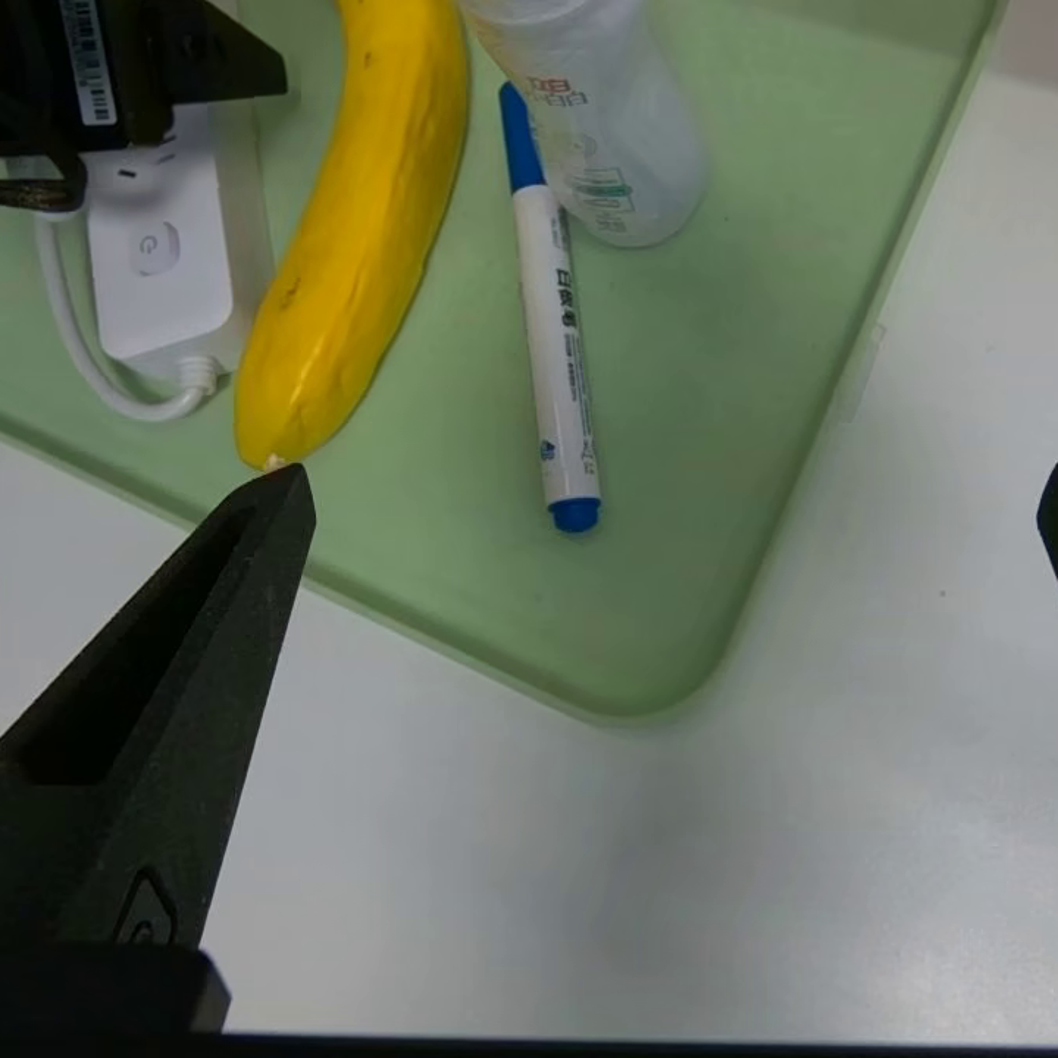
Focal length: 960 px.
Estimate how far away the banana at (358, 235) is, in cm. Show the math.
Physical size ≈ 3.9 cm
Edge pixels: (301, 220), (427, 254)
Size in pixels = √((427 - 301)² + (254 - 220)²) = 131 px
Depth = focal length × physical size / size in pixels = 960 × 3.9 / 131 = 28.6 cm
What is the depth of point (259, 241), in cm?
32.1
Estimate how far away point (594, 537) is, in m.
0.29
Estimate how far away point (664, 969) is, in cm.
26.8
